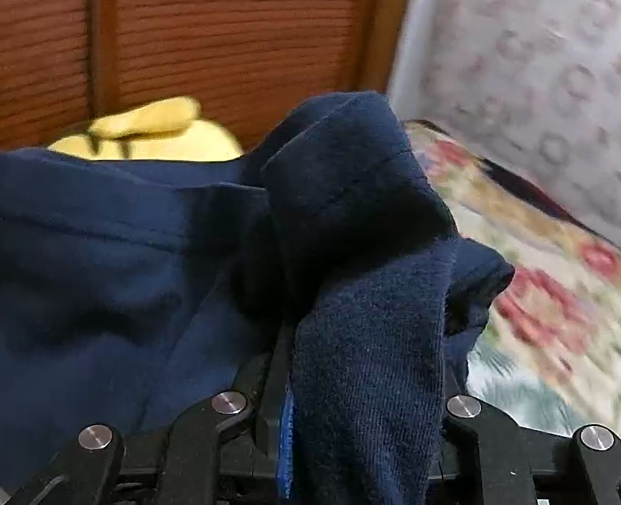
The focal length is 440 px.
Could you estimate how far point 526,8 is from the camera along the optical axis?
1473 millimetres

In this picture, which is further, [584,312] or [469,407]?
[584,312]

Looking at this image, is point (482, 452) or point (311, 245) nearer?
point (482, 452)

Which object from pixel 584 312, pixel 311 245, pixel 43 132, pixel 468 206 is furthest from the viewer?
pixel 468 206

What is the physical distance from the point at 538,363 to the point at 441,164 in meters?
0.657

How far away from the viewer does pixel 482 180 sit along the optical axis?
1.187 m

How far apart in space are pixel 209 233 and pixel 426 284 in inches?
3.68

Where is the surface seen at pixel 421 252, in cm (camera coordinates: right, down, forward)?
(2.4, 0.0, 9.5)

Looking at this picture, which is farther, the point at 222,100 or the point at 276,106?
the point at 276,106

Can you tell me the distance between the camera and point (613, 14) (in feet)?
3.994

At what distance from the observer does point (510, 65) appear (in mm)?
1639

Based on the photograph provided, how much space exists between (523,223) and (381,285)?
1.136m

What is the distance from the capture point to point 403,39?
199.0cm

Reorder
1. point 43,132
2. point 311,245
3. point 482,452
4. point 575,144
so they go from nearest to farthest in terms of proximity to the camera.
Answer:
1. point 482,452
2. point 311,245
3. point 43,132
4. point 575,144

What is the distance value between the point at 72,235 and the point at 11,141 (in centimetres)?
74.0

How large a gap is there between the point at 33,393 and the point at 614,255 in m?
1.271

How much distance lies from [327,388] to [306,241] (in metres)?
0.037

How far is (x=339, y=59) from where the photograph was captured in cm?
111.6

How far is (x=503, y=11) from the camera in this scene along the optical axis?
1553 millimetres

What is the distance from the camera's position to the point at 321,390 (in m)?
0.081

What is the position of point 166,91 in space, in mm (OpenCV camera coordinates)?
(-301, -321, 831)

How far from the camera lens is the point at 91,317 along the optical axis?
0.503 ft

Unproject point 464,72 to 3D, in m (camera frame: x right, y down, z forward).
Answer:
(0.702, -0.816, 1.822)
